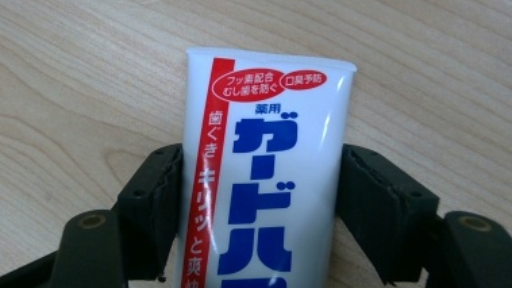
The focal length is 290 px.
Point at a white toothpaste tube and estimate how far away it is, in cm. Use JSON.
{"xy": [268, 187], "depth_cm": 8.0}
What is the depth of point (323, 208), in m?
0.082
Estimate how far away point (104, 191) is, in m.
0.111
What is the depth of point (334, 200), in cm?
8.5
